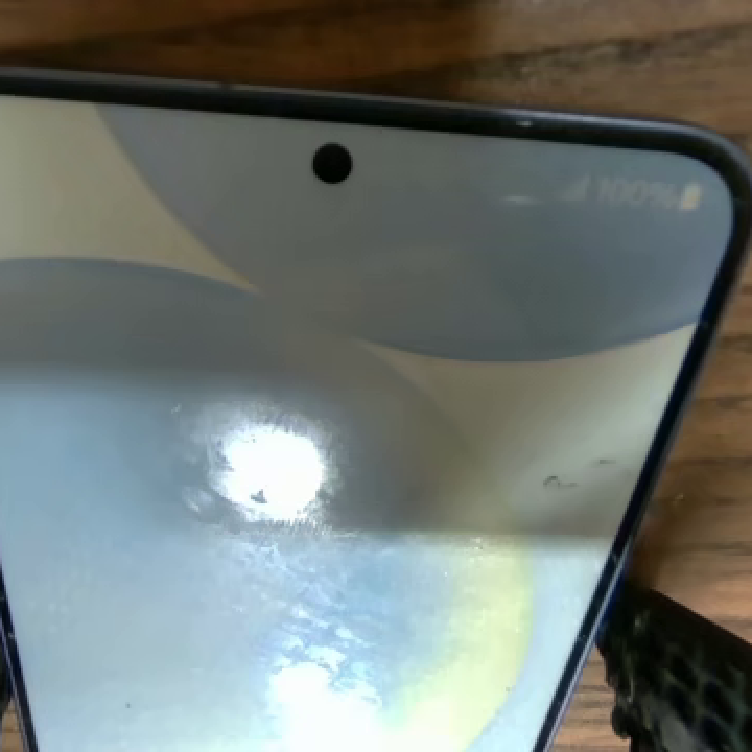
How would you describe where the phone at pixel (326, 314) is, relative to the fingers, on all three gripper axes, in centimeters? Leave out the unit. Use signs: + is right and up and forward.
0, 5, 0

